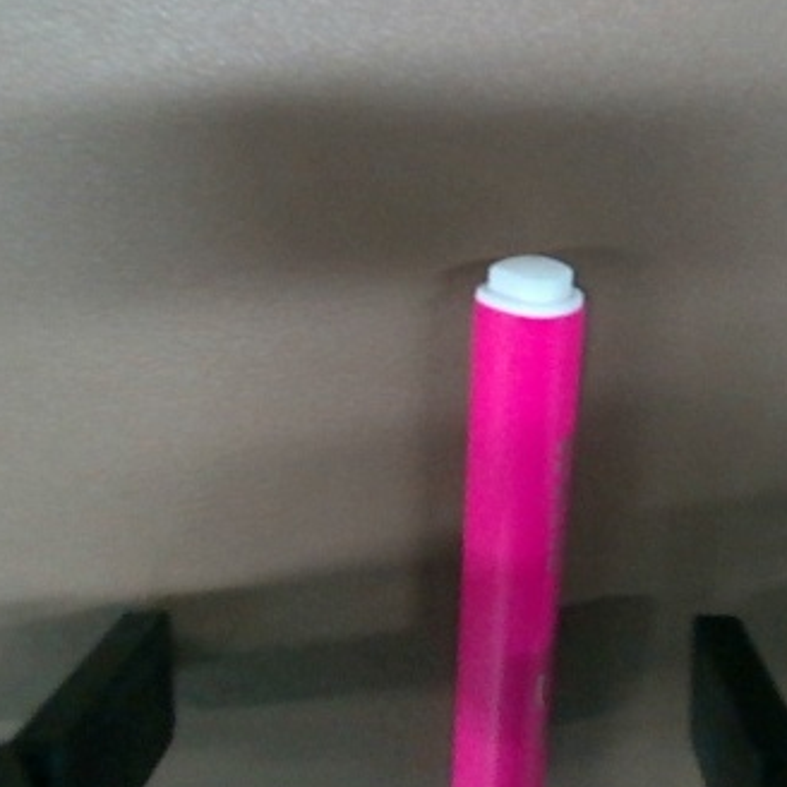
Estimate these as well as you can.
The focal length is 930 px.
**Question:** Does the pink marker at 521,565 lie closer than 7.1 cm to the tips of the claw?
**Answer:** yes

